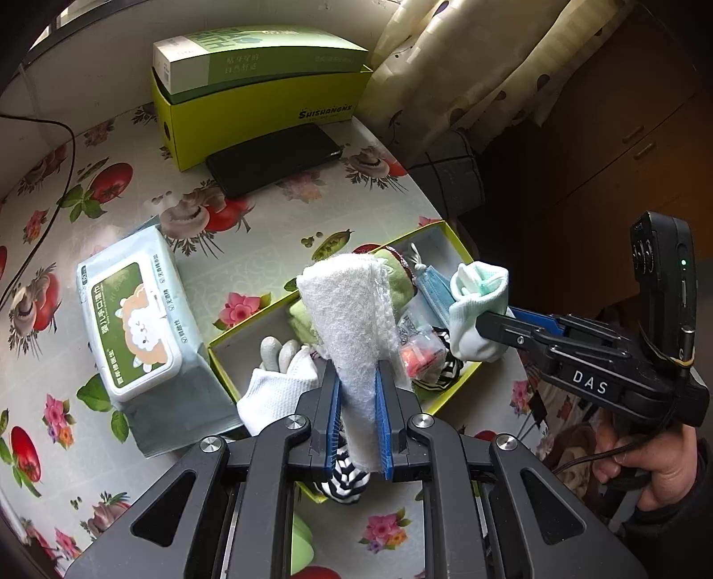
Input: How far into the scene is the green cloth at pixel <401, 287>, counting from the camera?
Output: 0.243 m
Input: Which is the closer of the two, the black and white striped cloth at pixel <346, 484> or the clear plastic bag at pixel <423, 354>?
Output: the black and white striped cloth
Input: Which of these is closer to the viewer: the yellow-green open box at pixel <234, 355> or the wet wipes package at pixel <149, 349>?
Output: the wet wipes package
